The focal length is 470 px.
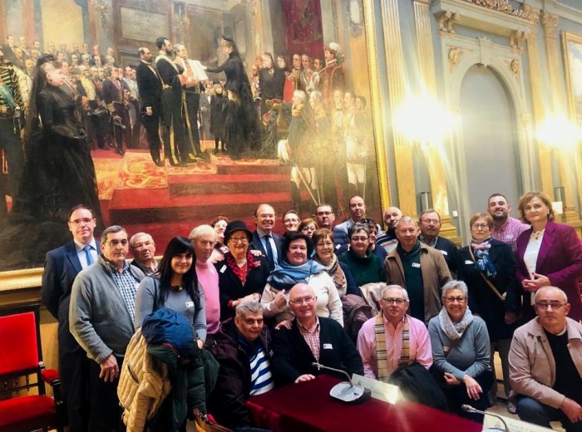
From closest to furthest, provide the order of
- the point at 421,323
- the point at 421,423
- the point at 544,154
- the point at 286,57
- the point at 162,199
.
1. the point at 421,423
2. the point at 421,323
3. the point at 162,199
4. the point at 286,57
5. the point at 544,154

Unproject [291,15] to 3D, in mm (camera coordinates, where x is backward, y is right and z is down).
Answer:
(-6551, 6, -2779)

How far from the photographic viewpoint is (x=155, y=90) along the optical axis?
5.30 meters

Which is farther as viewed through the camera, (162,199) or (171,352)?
(162,199)

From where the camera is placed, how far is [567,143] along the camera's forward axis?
9992 millimetres

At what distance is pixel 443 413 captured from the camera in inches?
93.1

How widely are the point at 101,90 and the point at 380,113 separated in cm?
402

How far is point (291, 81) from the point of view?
6449mm

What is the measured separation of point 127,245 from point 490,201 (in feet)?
11.6

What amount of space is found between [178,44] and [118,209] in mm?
2078

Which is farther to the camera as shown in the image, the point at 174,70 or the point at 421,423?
the point at 174,70

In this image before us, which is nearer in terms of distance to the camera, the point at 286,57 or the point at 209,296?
the point at 209,296

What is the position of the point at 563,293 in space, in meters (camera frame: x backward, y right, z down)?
(-3.01, 1.73, 0.49)

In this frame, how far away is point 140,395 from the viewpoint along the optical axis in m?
2.43

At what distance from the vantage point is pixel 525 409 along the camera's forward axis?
10.1ft

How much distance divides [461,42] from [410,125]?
2.23 m

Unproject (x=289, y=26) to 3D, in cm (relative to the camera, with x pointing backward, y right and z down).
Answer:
(-651, -2, -261)

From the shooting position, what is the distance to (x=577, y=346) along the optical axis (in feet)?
9.86

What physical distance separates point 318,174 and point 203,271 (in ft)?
10.8

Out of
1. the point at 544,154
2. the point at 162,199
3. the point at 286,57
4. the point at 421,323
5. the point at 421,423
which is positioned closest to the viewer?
the point at 421,423

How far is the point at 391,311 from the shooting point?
130 inches

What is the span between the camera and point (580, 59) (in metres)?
10.6

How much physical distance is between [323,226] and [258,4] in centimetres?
319
